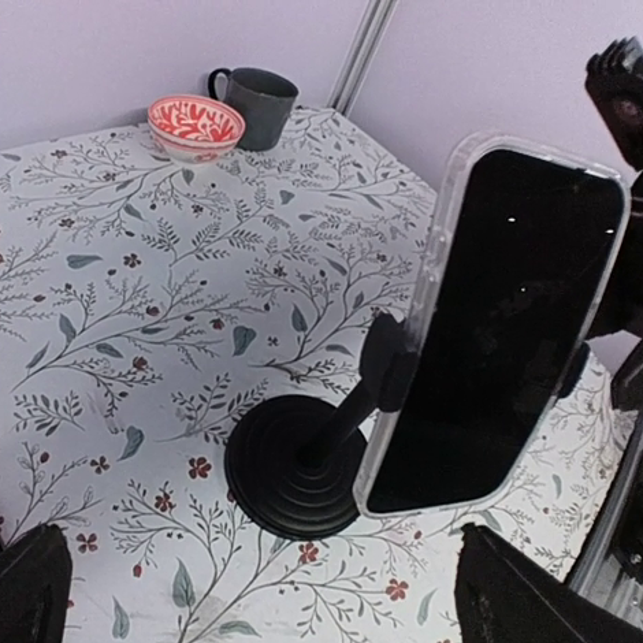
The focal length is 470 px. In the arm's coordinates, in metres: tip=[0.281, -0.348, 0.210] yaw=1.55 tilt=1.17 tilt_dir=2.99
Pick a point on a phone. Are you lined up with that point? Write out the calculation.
Phone: at (530, 218)
Spot straight below the gripper: (162, 614)
Gap right in the picture ≈ 0.064 m
Gap up in the picture ≈ 0.078 m
Picture right, in the arm's axes = (cos(yaw), sin(yaw)) = (cos(1.55), sin(1.55)) = (0.021, 1.000)
Picture up, in the arm's axes = (-sin(yaw), cos(yaw)) = (-1.000, 0.021)
Move = gap right × picture right + gap up × picture up = 0.064 × (0.021, 1.000) + 0.078 × (-1.000, 0.021) = (-0.077, 0.066) m
Target = tip + move = (0.281, -0.348) + (-0.077, 0.066) = (0.204, -0.282) m
Length of the move = √((-0.077)² + 0.066²) = 0.101 m
Lined up (within 0.02 m)? 0.101 ≥ 0.02, so no
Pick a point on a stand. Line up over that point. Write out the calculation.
Stand: at (296, 450)
Spot straight below the gripper: (162, 614)
Gap right in the picture ≈ 0.084 m
Gap up in the picture ≈ 0.119 m
Picture right, in the arm's axes = (cos(yaw), sin(yaw)) = (cos(1.55), sin(1.55)) = (0.021, 1.000)
Picture up, in the arm's axes = (-sin(yaw), cos(yaw)) = (-1.000, 0.021)
Move = gap right × picture right + gap up × picture up = 0.084 × (0.021, 1.000) + 0.119 × (-1.000, 0.021) = (-0.117, 0.086) m
Target = tip + move = (0.281, -0.348) + (-0.117, 0.086) = (0.164, -0.262) m
Length of the move = √((-0.117)² + 0.086²) = 0.145 m
Lined up already (within 0.02 m)? 0.145 ≥ 0.02, so no
